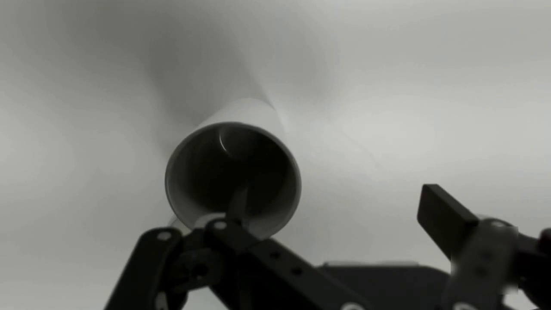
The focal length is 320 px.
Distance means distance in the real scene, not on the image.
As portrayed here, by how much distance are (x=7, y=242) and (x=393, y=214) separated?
42.8 cm

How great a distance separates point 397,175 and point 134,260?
0.29m

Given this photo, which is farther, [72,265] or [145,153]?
[72,265]

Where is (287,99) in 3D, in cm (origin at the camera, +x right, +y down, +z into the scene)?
(1.0, -5.4, 30.0)

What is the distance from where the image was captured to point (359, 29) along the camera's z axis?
11.09 inches

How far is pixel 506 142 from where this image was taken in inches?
12.47

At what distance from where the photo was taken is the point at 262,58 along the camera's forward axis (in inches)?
11.34

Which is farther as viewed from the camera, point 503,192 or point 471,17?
point 503,192

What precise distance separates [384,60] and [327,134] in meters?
0.09

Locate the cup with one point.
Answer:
[254, 114]

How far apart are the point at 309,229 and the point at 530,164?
23.7cm

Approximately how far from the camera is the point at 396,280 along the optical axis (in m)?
0.09

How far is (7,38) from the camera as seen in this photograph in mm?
280

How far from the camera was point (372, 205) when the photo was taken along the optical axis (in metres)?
0.34

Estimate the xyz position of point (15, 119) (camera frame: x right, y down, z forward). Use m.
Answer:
(-0.252, -0.036, 0.305)

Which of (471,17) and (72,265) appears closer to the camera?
(471,17)

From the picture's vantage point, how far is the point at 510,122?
12.22 inches

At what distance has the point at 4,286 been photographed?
37.2 centimetres
